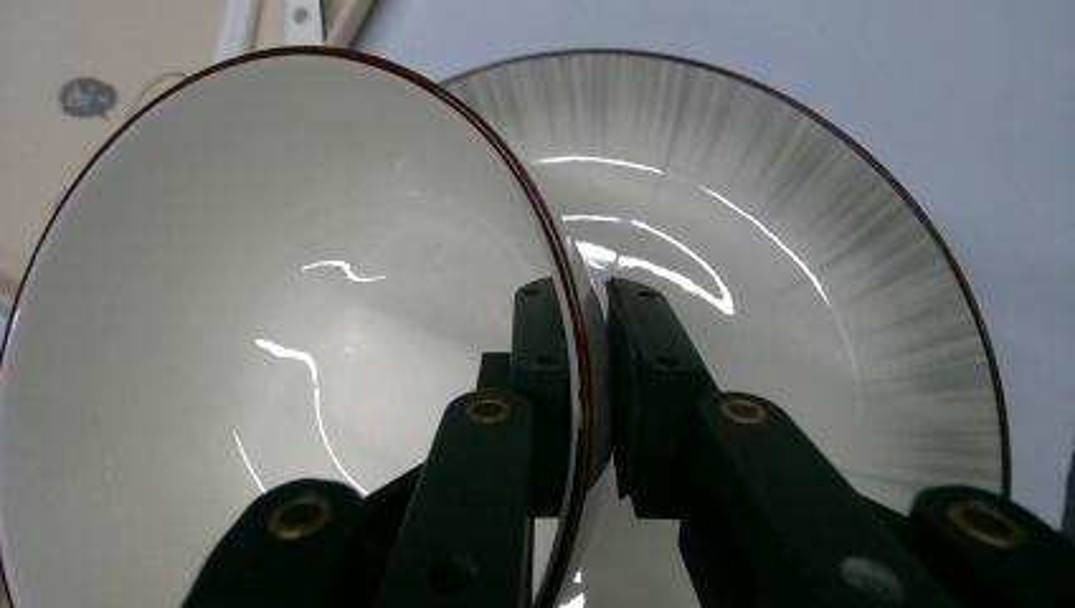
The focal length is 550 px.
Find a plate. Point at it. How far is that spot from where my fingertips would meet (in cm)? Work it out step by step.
Where the fingertips would meet: at (579, 346), depth ≈ 11.2 cm
Plate: at (721, 198), depth ≈ 15.0 cm
Forward = object depth − fingertip depth = 15.0 − 11.2 = 3.8 cm
Right of the fingertips ≈ 4.2 cm
Down from the fingertips ≈ -3.8 cm
Distance = √(forward² + right² + down²) = √(3.8² + 4.2² + (-3.8)²) = 6.8 cm
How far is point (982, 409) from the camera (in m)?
0.109
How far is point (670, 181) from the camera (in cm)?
15.5
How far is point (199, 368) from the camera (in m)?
0.163
